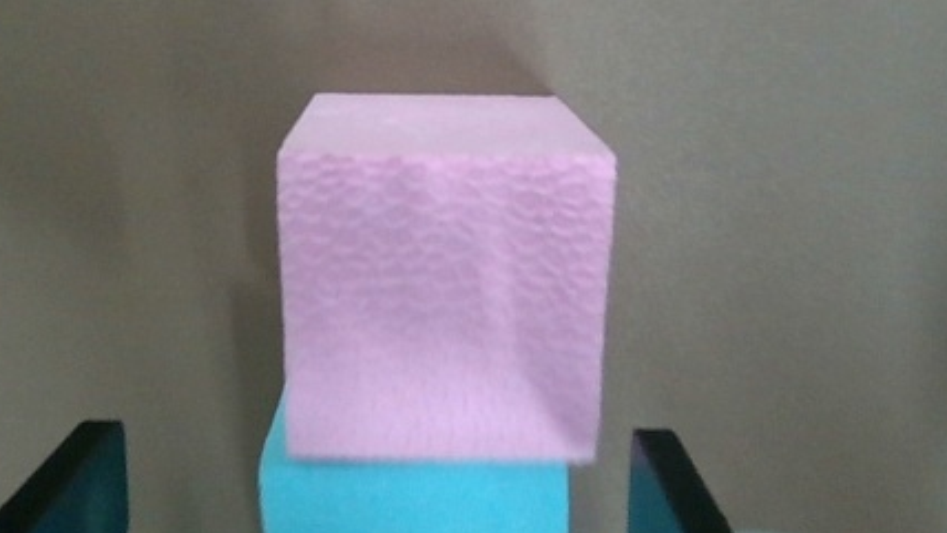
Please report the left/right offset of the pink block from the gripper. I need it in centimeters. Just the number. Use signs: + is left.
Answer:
-1.2
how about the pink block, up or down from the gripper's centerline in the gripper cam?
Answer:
up
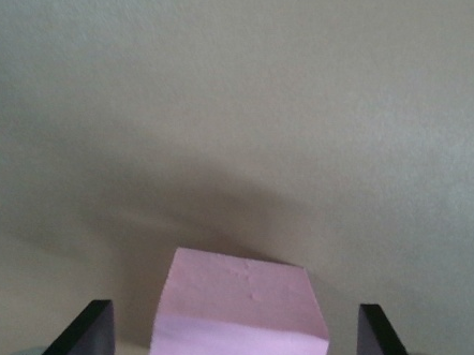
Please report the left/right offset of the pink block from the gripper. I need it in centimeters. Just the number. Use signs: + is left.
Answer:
-0.2
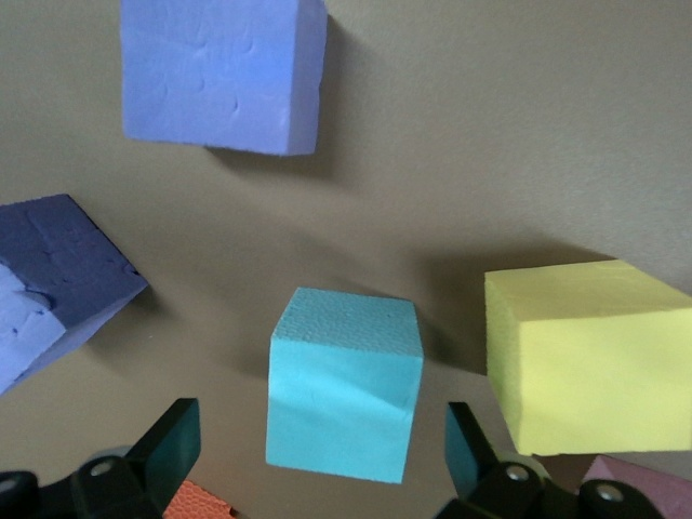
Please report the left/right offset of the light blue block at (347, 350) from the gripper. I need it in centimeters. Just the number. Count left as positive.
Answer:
-1.0
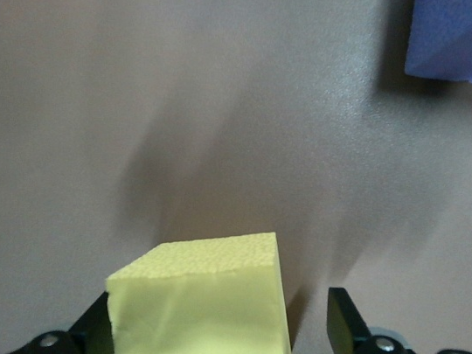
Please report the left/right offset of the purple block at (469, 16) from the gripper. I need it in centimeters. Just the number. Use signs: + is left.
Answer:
-8.3
